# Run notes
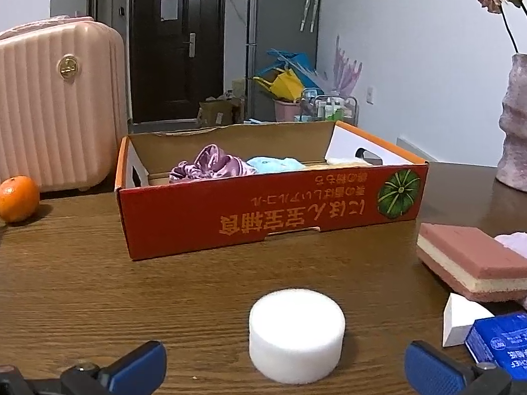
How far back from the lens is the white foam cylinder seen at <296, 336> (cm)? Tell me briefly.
Maybe 21.0 centimetres.
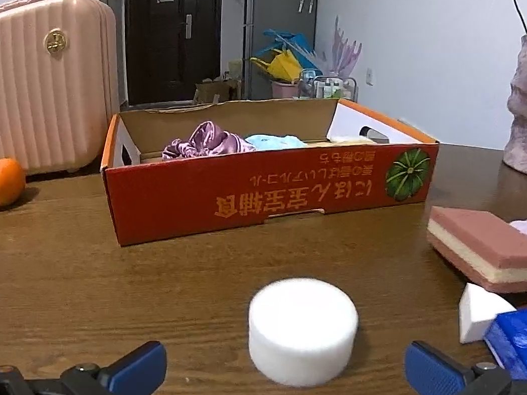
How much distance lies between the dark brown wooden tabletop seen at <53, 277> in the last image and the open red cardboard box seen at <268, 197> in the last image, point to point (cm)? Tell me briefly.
About 19.3 centimetres apart.
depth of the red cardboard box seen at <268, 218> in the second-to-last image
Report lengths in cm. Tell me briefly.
Estimated at 35.5 centimetres.
